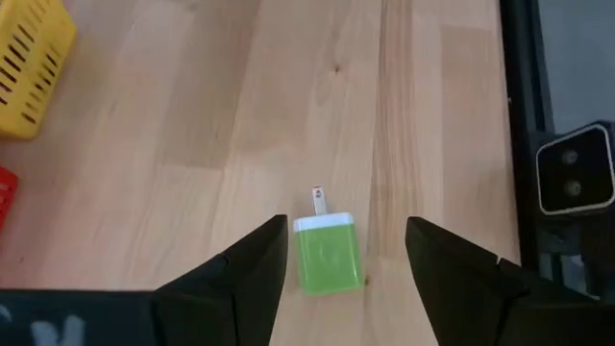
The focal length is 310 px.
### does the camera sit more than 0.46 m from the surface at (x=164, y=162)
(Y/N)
N

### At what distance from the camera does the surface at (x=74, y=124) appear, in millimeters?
206

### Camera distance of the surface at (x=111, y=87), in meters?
0.215

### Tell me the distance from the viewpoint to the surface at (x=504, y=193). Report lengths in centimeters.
19.9

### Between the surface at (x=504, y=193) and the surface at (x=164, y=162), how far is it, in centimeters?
22.0

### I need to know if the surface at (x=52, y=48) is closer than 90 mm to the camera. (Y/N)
N

